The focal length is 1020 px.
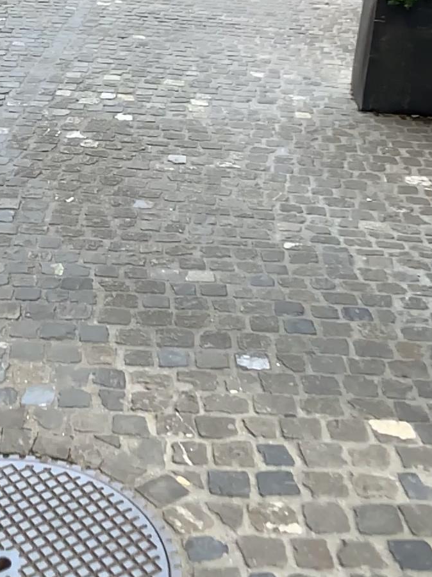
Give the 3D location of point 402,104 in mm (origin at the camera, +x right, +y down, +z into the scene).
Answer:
(893, -879, 4913)

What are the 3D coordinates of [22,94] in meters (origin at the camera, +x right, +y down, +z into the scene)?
(-0.93, -0.93, 4.84)

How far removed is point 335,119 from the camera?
4.86m

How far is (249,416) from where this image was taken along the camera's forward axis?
263 cm

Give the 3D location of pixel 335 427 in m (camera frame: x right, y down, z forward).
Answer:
(0.29, 0.33, 2.61)

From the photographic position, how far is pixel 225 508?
231 centimetres

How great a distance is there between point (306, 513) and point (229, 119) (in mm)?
2753

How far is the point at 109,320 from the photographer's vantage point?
301 cm

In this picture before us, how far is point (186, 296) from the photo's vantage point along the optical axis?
3174 mm

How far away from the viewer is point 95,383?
2.71 metres

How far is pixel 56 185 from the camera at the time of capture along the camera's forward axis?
153 inches

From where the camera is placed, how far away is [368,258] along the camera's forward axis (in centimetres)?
352

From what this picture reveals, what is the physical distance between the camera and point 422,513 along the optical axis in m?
2.33
